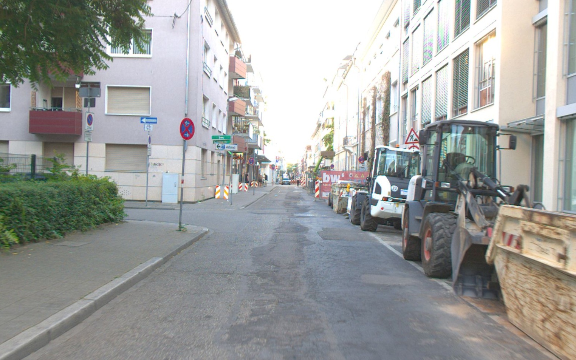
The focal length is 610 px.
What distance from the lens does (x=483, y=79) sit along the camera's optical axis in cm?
2249

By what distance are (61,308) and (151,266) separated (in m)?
3.63

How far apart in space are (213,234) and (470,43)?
13.5 meters

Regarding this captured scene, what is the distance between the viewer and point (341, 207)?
2696cm

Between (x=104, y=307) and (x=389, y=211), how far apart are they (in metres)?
12.1

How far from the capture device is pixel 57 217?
42.3 ft

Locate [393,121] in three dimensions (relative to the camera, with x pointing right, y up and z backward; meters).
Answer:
(7.09, 3.74, -41.25)

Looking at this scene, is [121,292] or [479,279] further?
[479,279]

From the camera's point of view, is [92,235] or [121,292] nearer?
[121,292]

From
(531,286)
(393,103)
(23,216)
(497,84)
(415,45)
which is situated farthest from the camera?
(393,103)

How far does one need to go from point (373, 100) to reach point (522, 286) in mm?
44482

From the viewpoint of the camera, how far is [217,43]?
3792 centimetres

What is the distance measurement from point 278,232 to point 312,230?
1.23 m

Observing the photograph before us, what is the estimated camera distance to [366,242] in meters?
14.0

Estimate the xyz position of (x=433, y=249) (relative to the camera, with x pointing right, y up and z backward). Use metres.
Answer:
(2.36, -1.08, -10.01)

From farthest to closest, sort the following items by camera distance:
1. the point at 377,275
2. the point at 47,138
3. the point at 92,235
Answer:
1. the point at 47,138
2. the point at 92,235
3. the point at 377,275

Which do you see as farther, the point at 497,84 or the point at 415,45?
the point at 415,45

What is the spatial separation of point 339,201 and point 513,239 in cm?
1958

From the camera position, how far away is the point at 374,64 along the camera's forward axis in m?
53.8

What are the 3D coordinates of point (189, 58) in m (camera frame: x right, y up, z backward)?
(-4.95, 5.81, -30.36)

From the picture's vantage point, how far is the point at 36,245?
10.8 m

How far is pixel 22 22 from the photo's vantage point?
15.8 m

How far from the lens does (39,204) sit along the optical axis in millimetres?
11614
